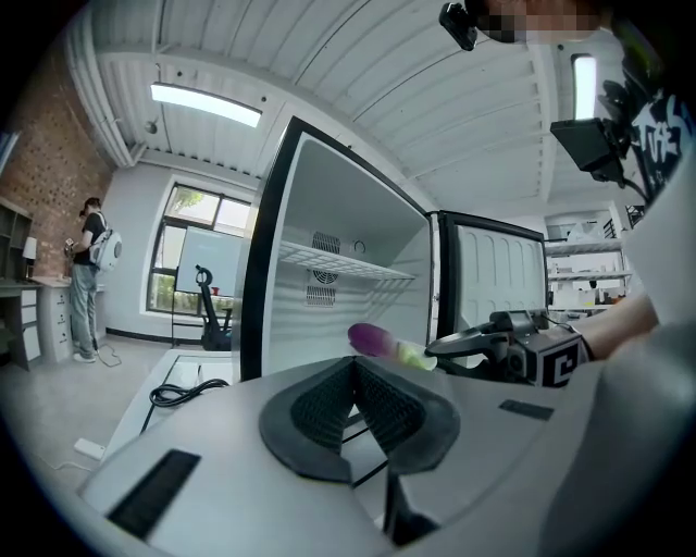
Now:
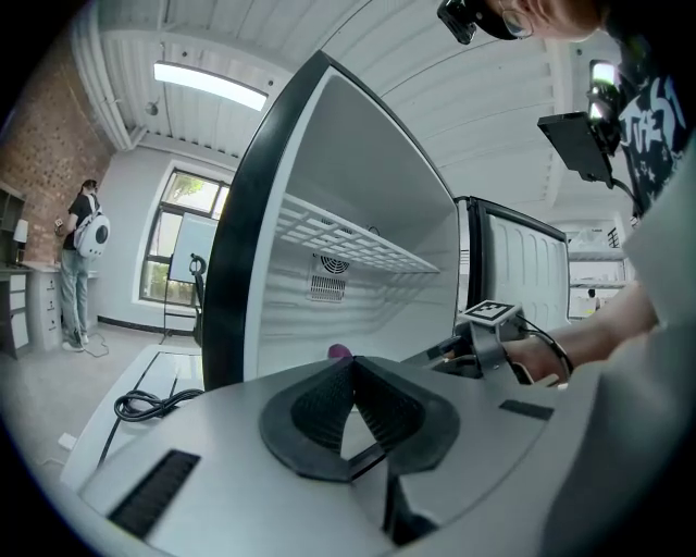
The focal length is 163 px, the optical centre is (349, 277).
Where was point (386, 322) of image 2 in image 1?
[374, 322]
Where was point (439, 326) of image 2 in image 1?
[417, 325]
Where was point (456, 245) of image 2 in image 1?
[428, 254]
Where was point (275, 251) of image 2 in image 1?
[277, 269]
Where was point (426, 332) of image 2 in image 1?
[406, 329]
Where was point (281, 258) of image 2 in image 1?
[280, 274]
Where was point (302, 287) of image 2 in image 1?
[300, 296]
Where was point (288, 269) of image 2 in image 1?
[287, 282]
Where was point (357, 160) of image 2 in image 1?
[335, 195]
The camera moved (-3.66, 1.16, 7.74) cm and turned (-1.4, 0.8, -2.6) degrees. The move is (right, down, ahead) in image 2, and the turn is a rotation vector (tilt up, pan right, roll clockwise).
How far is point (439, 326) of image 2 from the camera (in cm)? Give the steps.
Same point in image 1: (417, 325)
Lens distortion: too large to triangulate
Estimated depth ≈ 33.1 cm
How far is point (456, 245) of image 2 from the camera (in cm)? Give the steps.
Same point in image 1: (428, 254)
Lens distortion: too large to triangulate
Estimated depth ≈ 32.9 cm
